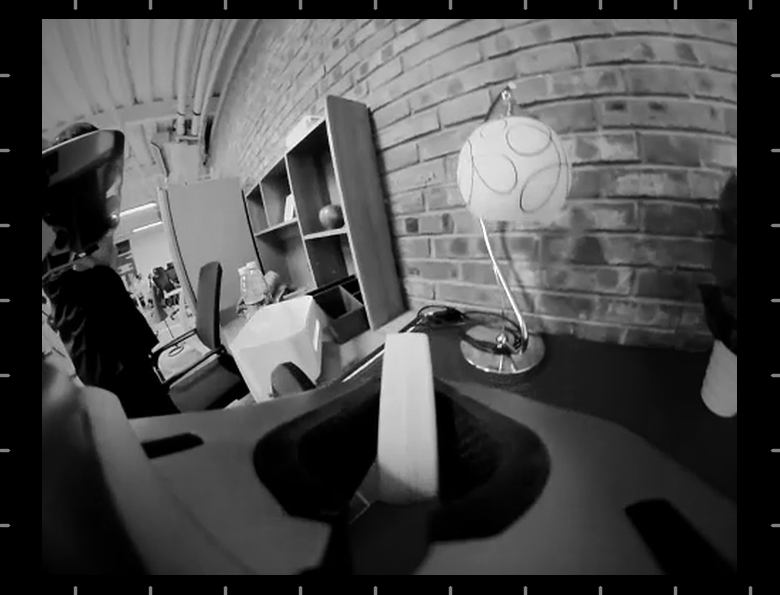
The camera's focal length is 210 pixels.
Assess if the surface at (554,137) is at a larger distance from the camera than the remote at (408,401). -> yep
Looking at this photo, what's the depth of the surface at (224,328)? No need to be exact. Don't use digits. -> seven hundred ninety millimetres
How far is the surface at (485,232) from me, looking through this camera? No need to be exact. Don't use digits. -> three hundred forty-five millimetres
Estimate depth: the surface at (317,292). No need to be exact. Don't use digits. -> six hundred thirty-eight millimetres
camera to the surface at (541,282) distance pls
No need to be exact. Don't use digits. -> three hundred sixty-nine millimetres
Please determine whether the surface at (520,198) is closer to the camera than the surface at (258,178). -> yep
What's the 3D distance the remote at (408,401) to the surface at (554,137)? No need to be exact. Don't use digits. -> two hundred fifty-one millimetres
